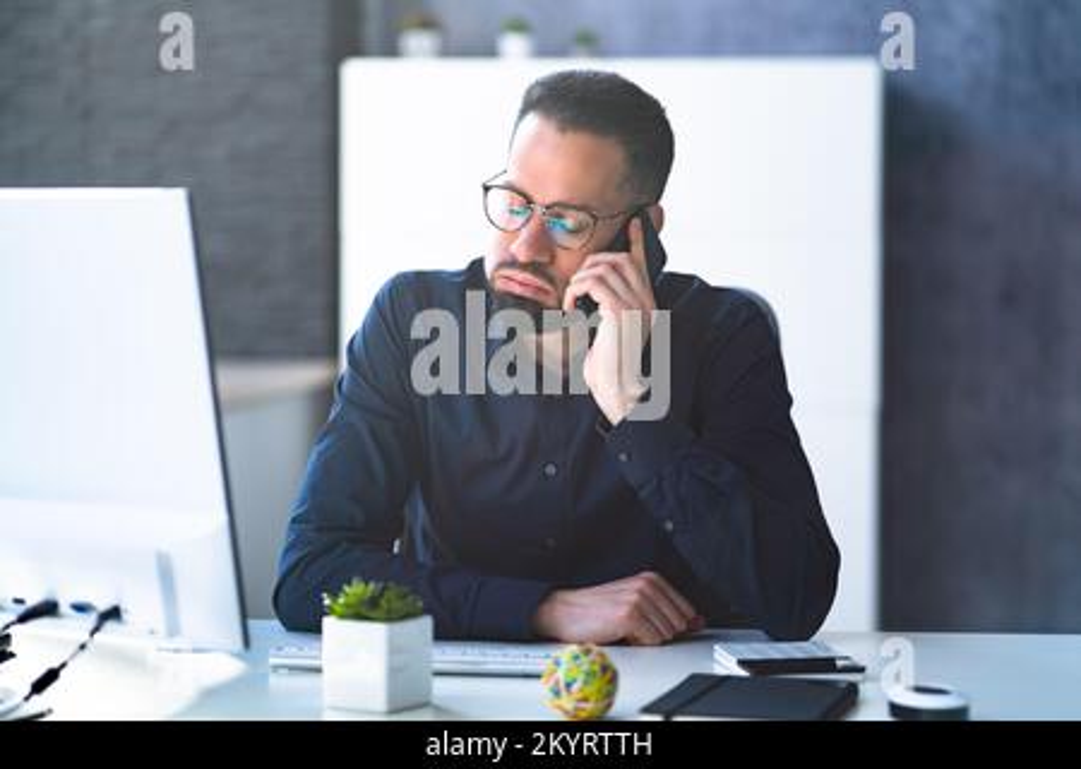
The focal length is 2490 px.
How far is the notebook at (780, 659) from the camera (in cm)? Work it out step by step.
Opposite edges: (715, 662), (861, 662)
Real span ≈ 11.0 cm
Span in the image = 861 - 715 = 146 px
Depth = focal length · real span / span in the image = 2490 · 11.0 / 146 = 187.6 cm
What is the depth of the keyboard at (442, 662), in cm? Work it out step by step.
Opposite edges: (268, 658), (548, 660)
Real span ≈ 21.0 cm
Span in the image = √((548 - 268)² + (660 - 658)²) = 280 px
Depth = focal length · real span / span in the image = 2490 · 21.0 / 280 = 186.8 cm
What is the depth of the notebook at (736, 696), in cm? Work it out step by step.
Opposite edges: (647, 703), (856, 704)
Real span ≈ 14.7 cm
Span in the image = √((856 - 647)² + (704 - 703)²) = 209 px
Depth = focal length · real span / span in the image = 2490 · 14.7 / 209 = 175.1 cm
